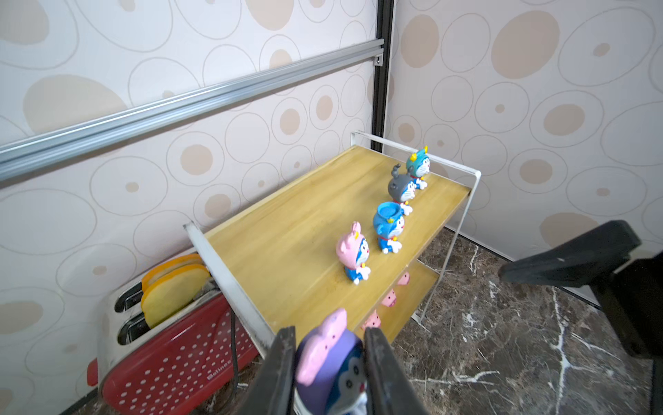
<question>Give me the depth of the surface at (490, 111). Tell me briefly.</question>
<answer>In this image, the depth of the surface at (490, 111) is roughly 54.4cm.</answer>
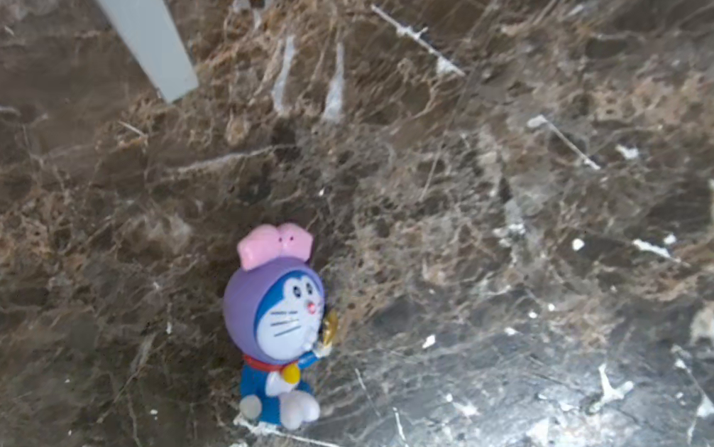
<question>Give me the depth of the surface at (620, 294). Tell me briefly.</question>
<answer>In this image, the depth of the surface at (620, 294) is roughly 16.3cm.</answer>
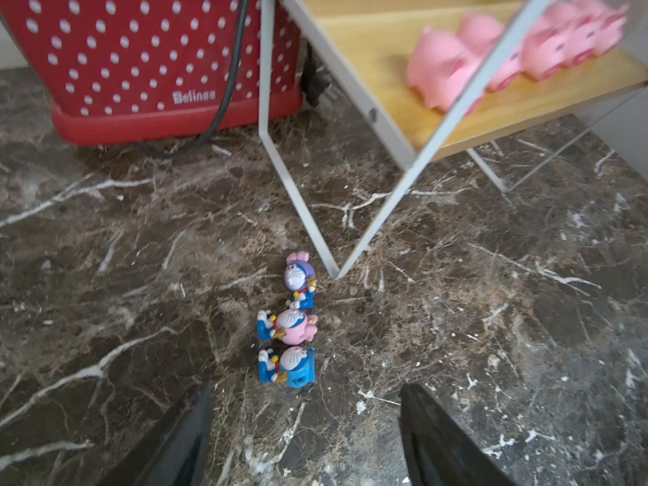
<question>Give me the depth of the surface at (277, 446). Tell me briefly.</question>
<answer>In this image, the depth of the surface at (277, 446) is roughly 20.9cm.</answer>
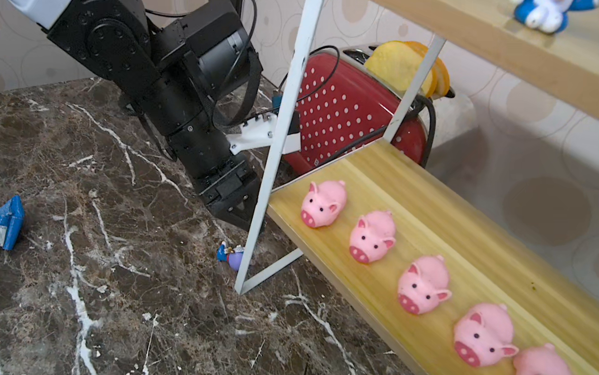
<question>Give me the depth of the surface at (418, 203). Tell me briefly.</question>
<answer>In this image, the depth of the surface at (418, 203) is roughly 34.3cm.</answer>
